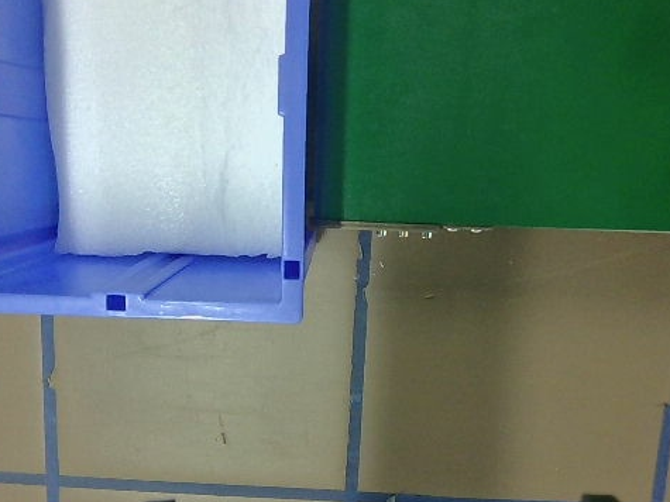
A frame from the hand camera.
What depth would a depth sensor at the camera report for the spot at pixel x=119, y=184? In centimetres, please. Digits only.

44.8

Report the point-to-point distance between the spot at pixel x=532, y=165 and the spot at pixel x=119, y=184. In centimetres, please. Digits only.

27.1

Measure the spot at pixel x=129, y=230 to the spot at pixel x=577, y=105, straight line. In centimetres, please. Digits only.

30.1

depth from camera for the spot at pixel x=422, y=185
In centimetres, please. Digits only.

40.2

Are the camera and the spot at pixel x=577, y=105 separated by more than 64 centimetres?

nope

